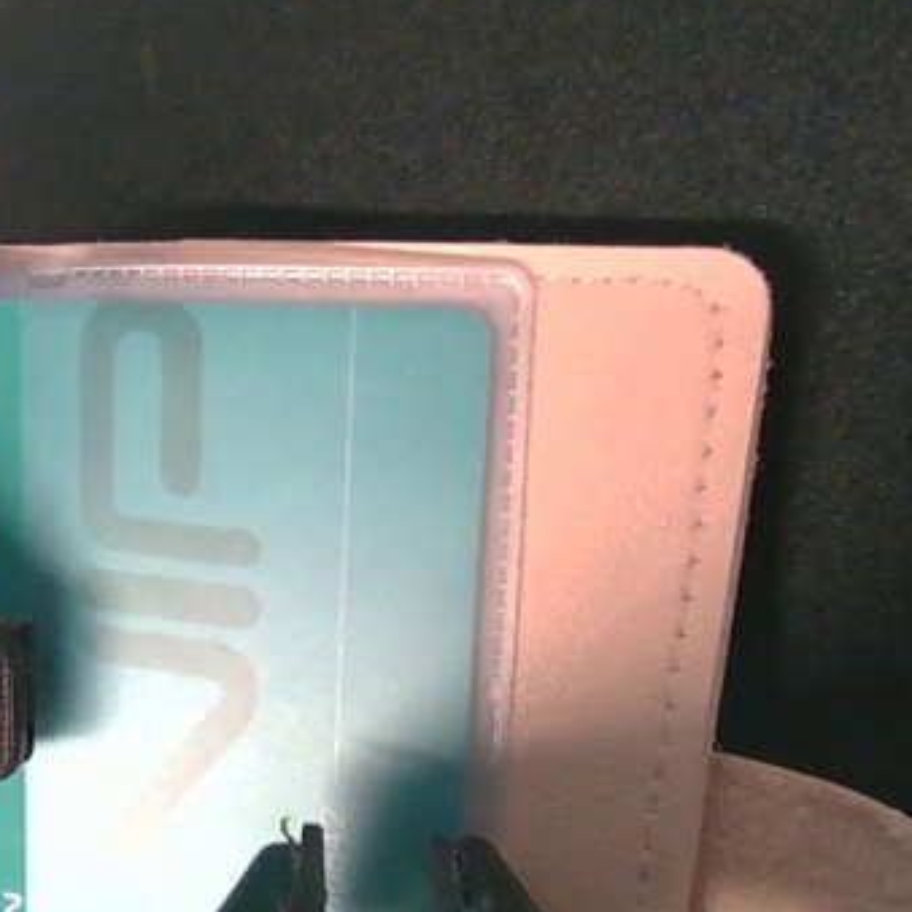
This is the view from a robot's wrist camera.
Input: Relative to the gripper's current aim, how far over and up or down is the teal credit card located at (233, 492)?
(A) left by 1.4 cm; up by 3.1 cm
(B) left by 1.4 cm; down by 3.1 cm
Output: (A) left by 1.4 cm; up by 3.1 cm
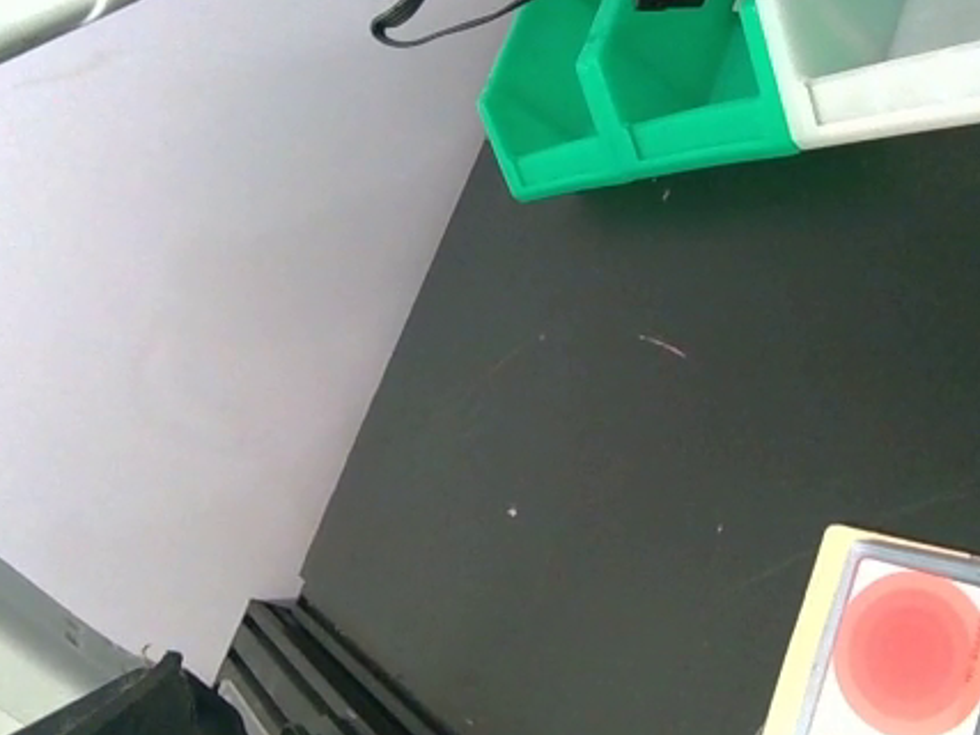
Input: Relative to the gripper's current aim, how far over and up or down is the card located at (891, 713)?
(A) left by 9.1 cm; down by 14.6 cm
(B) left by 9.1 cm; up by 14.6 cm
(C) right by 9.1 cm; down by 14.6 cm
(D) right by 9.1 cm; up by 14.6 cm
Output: (C) right by 9.1 cm; down by 14.6 cm
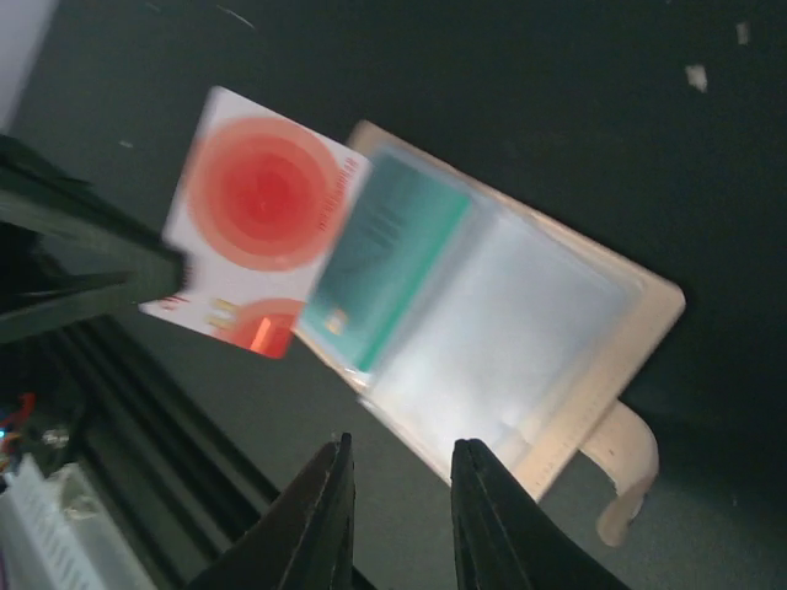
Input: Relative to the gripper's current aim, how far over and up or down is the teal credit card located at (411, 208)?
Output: Right by 0.4 cm; up by 1.6 cm.
